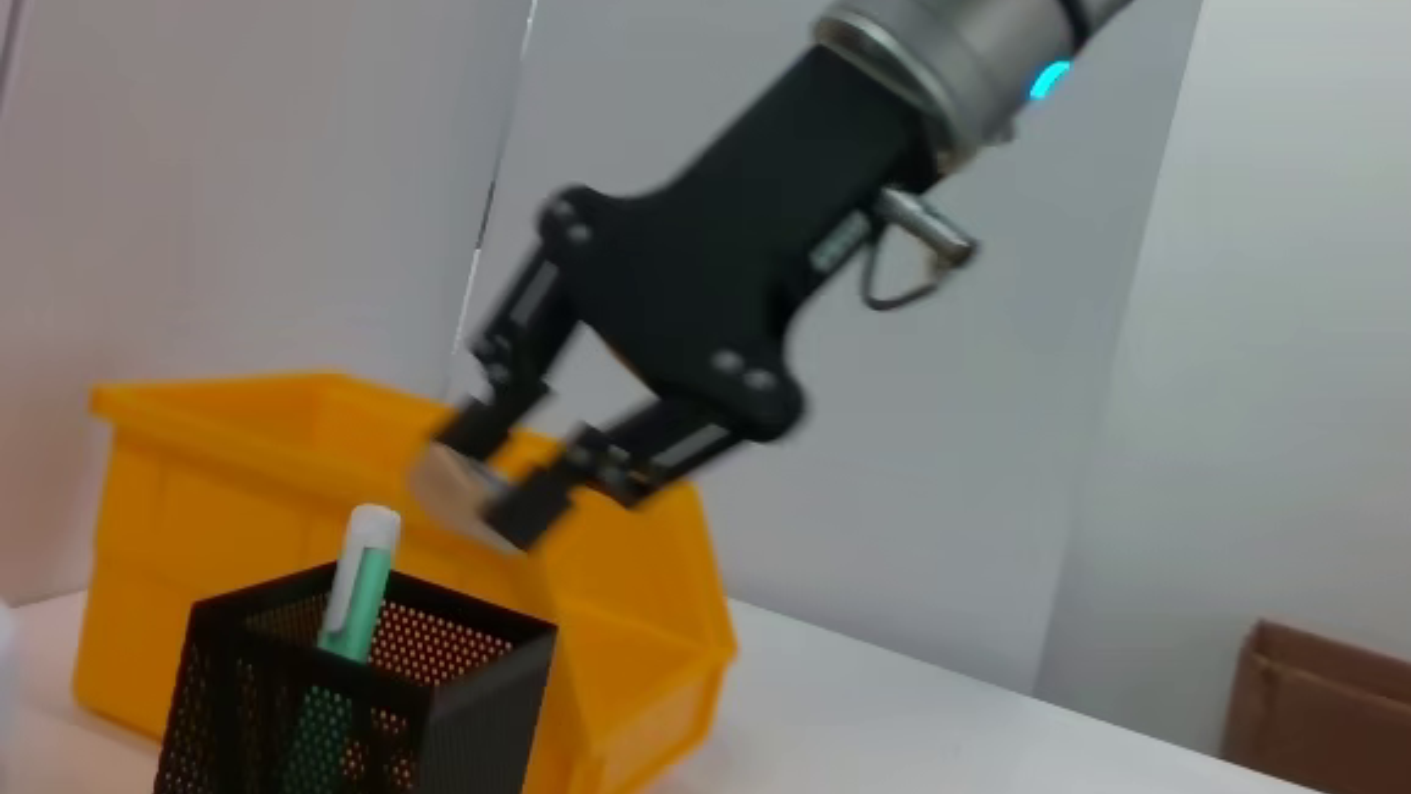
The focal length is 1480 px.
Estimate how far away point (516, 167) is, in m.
0.966
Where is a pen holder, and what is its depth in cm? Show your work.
Location: (296, 743)
Endpoints: (174, 703), (540, 703)
Apparent span = 540 - 174 = 366 px
Actual span ~ 9.4 cm
Distance = focal length * actual span / apparent span = 1480 * 9.4 / 366 = 38.0 cm
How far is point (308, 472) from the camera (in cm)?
50.0
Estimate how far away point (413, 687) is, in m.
0.354
